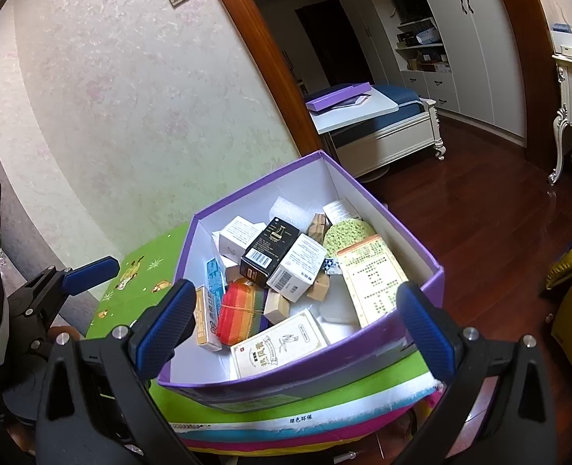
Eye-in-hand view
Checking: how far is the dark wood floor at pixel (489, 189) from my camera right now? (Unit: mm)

1031mm.

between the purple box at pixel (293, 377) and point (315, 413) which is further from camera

Point (315, 413).

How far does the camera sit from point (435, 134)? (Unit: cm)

131.7cm.

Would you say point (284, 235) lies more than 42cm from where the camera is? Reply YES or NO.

NO.

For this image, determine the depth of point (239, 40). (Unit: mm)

437mm.

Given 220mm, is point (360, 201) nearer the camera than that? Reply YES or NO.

NO.

